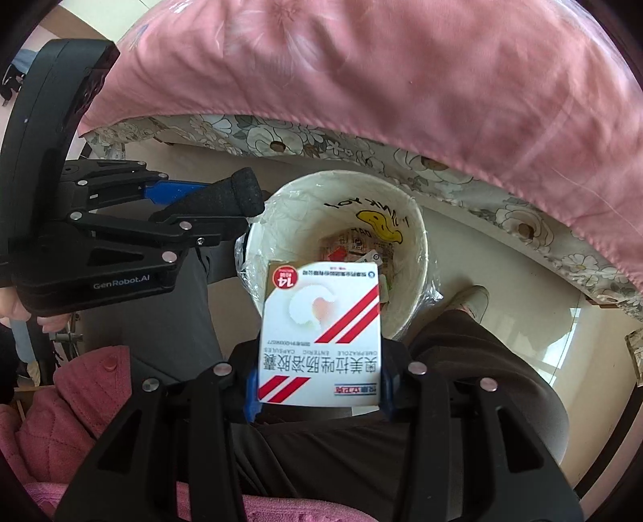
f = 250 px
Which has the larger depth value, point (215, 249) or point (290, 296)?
point (215, 249)
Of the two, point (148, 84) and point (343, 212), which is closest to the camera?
point (148, 84)
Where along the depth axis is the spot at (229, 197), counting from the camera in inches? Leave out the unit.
5.6
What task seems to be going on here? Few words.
Putting a box in the trash bin
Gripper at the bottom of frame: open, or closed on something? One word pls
Closed
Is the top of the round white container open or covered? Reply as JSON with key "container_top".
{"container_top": "open"}
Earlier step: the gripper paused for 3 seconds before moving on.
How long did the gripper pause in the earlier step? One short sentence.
It paused for 3 seconds.
